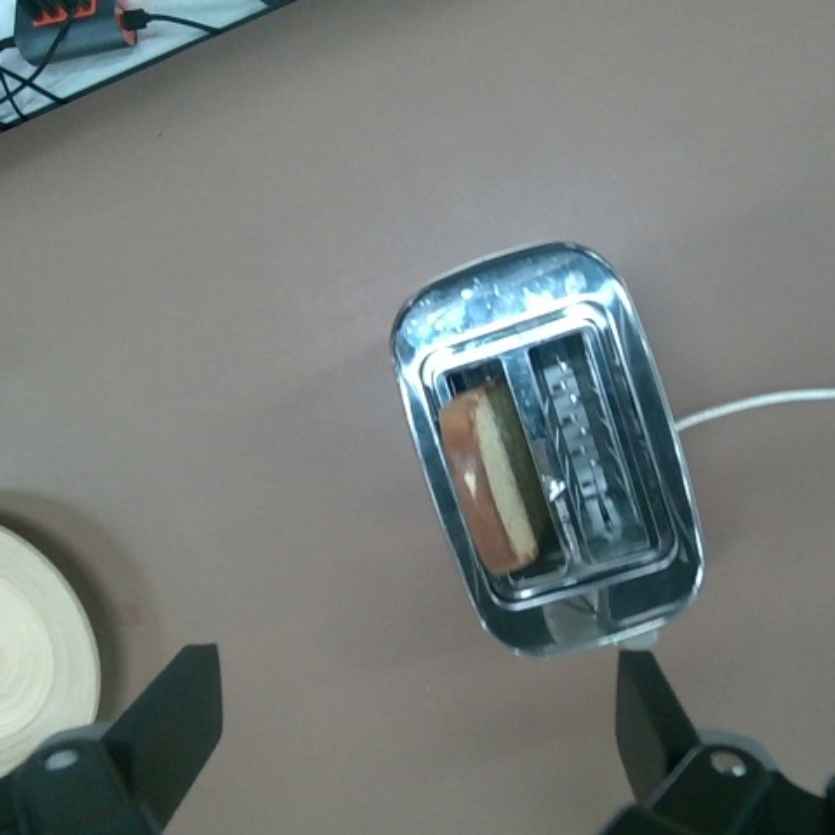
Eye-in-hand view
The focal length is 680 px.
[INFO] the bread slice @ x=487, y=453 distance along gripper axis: 21.9 centimetres
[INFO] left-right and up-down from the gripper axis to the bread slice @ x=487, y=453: 2.3 centimetres right / 1.6 centimetres up
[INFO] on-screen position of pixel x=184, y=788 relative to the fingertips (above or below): below
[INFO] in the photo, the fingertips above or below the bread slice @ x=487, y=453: below
